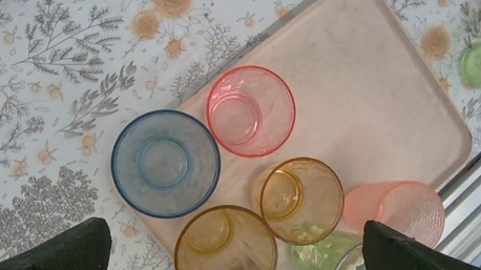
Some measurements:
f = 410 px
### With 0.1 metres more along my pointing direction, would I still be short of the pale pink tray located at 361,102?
yes

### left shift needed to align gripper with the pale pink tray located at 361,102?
no

